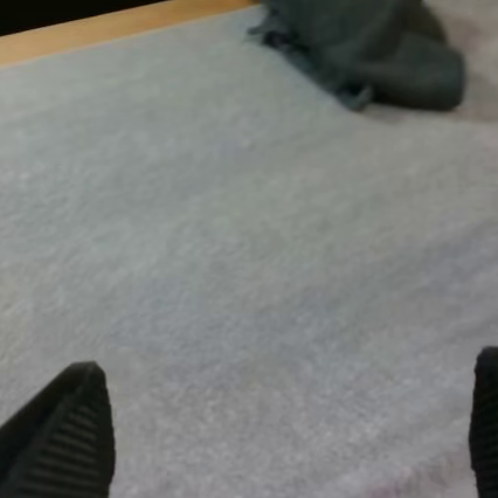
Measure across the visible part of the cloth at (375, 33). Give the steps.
True size ≈ 19.0 cm
Endpoints: (251, 33), (444, 33)
Size in pixels = 444 - 251 = 193 px
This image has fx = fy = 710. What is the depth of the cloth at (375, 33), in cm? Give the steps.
Depth = focal length * true size / size in pixels = 710 * 19.0 / 193 = 69.9 cm
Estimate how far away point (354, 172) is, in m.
0.577
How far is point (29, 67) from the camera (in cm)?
66.2
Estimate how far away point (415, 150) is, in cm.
60.1
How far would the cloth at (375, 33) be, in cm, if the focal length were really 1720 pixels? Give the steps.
Depth = focal length * true size / size in pixels = 1720 * 19.0 / 193 = 169.3 cm
